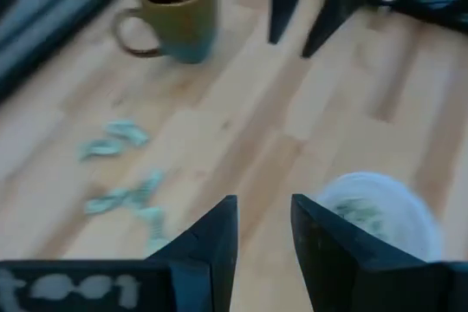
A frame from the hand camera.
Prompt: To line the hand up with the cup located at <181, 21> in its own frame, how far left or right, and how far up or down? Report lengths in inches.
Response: Left 3.3 inches, then up 3.8 inches

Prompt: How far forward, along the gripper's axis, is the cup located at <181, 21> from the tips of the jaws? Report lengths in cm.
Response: About 27.4 centimeters

